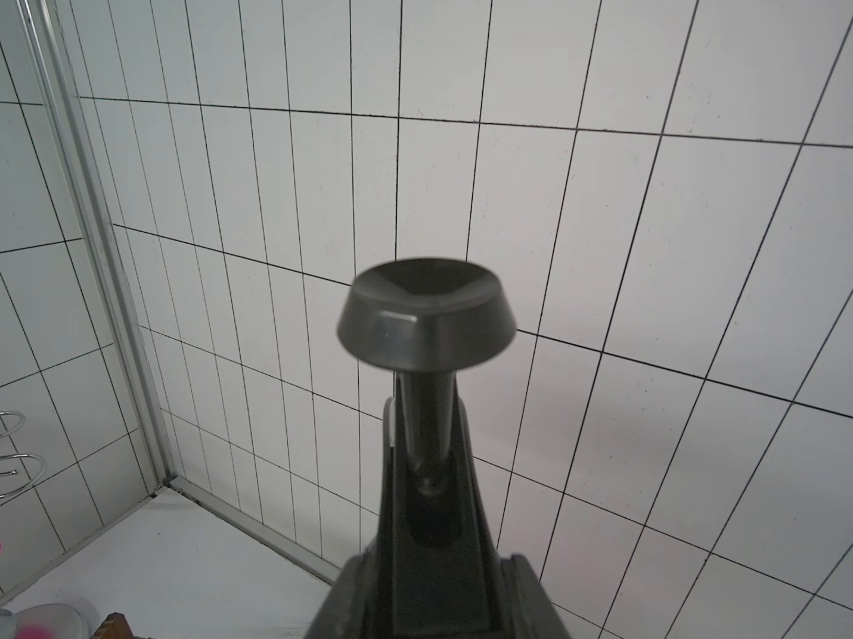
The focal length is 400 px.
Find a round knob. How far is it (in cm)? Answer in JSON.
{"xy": [427, 317], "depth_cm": 7.0}
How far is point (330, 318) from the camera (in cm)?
48.7
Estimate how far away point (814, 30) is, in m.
0.23
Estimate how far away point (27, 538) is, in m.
0.65
